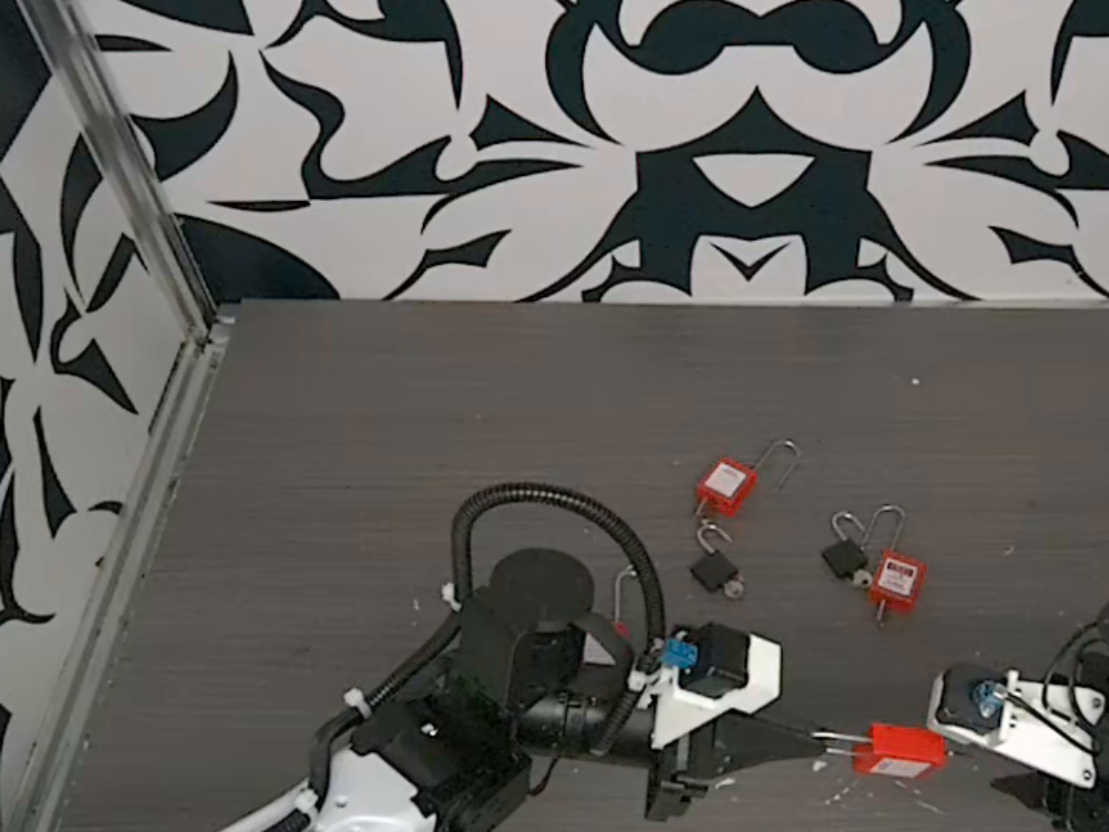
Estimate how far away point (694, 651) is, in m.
0.60
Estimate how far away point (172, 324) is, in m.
1.26
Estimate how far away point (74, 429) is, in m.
1.02
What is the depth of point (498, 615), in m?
0.60
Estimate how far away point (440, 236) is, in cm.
121.8
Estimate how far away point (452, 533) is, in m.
0.58
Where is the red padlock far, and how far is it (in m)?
(726, 483), 1.081 m
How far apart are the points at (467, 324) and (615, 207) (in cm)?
21.0
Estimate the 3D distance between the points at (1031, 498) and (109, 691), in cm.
82.6
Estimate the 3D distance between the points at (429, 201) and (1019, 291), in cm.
63.9
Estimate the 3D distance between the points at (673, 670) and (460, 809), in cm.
12.9
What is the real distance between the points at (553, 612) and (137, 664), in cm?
59.3
